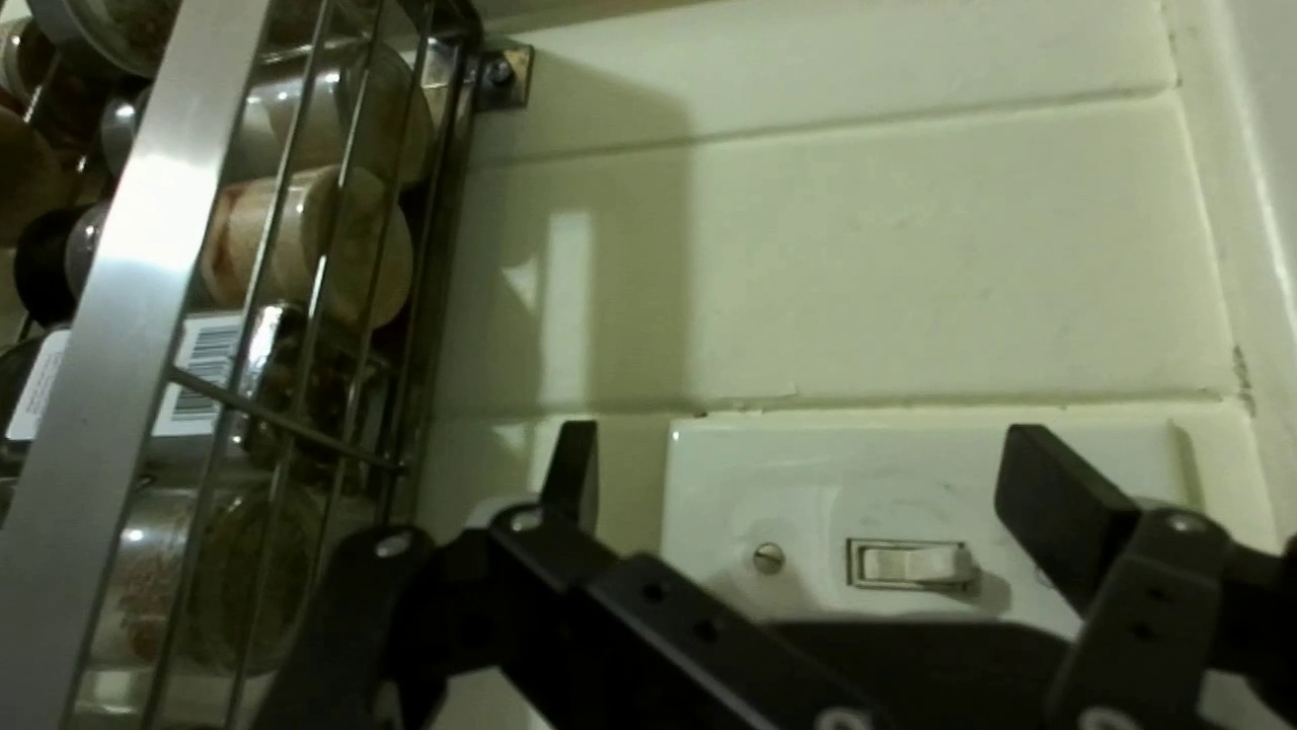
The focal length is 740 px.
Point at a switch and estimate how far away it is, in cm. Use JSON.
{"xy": [912, 565], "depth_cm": 16.6}
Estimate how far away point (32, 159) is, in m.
0.235
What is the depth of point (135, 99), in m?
0.224
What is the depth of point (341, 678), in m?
0.083
